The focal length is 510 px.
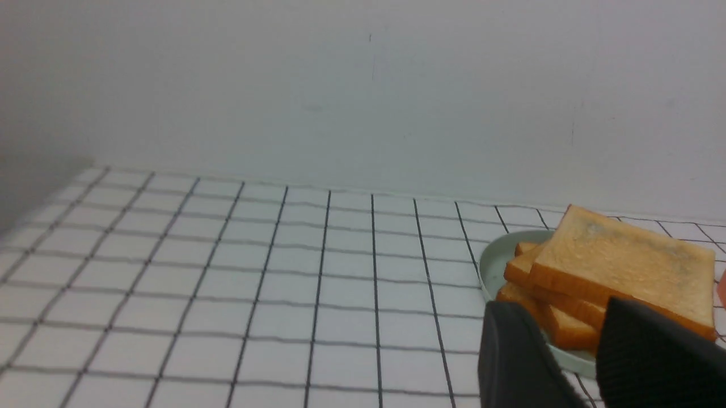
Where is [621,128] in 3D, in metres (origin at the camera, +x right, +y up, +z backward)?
(0.279, 0.089, -0.560)

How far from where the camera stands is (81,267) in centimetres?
41.5

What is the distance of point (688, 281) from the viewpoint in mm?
382

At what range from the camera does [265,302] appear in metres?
0.402

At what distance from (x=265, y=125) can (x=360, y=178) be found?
120 millimetres

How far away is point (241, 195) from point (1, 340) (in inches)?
9.93

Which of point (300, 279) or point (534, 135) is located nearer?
point (300, 279)

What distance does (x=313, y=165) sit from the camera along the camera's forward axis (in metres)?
0.575

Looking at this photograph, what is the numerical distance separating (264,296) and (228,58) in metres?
0.254

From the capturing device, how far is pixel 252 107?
0.542 meters

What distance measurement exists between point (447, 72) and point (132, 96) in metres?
0.327

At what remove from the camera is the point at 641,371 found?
0.324 ft

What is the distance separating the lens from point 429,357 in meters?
0.370

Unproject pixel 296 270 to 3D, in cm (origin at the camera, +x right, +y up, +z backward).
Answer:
(-5.9, -5.2, -44.2)

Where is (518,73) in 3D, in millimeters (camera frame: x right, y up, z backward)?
(157, 141, -529)

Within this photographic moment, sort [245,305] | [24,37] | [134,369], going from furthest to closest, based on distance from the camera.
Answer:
[24,37] → [245,305] → [134,369]

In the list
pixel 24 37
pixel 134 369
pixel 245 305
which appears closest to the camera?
pixel 134 369

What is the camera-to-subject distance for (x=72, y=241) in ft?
1.451

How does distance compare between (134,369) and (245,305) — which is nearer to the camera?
(134,369)

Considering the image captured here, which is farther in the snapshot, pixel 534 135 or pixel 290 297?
pixel 534 135

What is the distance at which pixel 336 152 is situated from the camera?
567 mm

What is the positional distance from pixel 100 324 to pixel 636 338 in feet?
1.186

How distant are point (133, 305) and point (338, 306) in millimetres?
154
